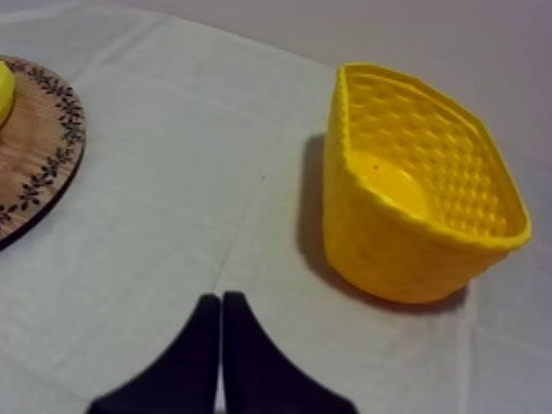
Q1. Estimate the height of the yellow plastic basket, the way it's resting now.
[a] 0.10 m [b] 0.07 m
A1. [a] 0.10 m

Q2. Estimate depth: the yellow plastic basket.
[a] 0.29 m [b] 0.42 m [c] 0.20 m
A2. [b] 0.42 m

